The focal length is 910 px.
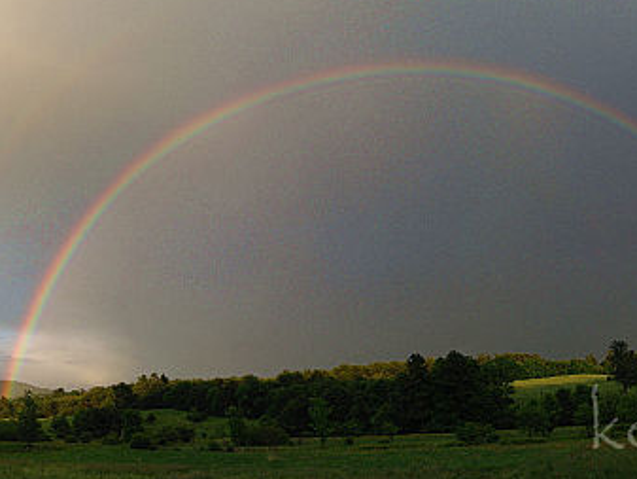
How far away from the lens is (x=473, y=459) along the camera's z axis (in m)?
76.6

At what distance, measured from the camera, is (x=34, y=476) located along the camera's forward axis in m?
64.2

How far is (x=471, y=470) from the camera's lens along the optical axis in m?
59.1

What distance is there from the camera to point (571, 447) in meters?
77.5

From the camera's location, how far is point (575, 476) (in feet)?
142

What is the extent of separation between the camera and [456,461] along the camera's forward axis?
75.5m
